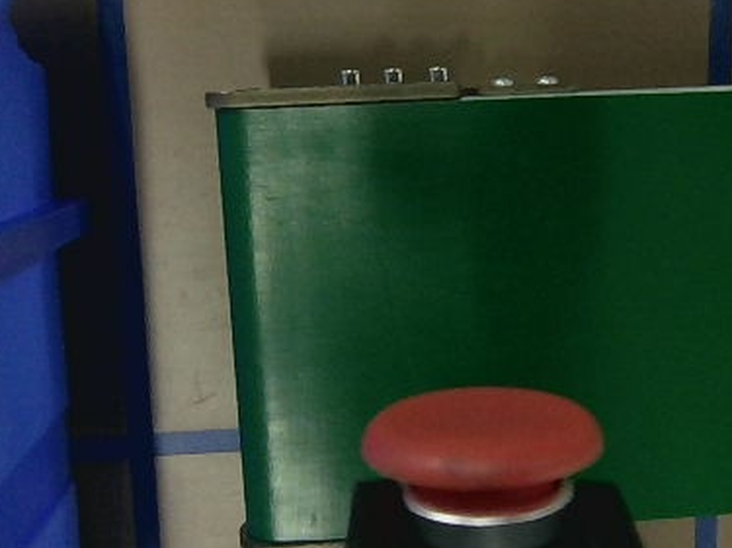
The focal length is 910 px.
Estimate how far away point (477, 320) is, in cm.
30.4
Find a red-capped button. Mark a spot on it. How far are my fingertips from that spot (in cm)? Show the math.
Where the fingertips would meet: pixel (498, 536), depth ≈ 16.0 cm
Red-capped button: pixel (473, 451), depth ≈ 13.6 cm
Ahead = object depth − fingertip depth = 13.6 − 16.0 = -2.4 cm
Right of the fingertips ≈ -0.6 cm
Down from the fingertips ≈ -2.2 cm
Straight-line distance = √(ahead² + right² + down²) = √((-2.4)² + (-0.6)² + (-2.2)²) = 3.3 cm
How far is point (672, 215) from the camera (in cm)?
30.3
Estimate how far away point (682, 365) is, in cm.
31.1
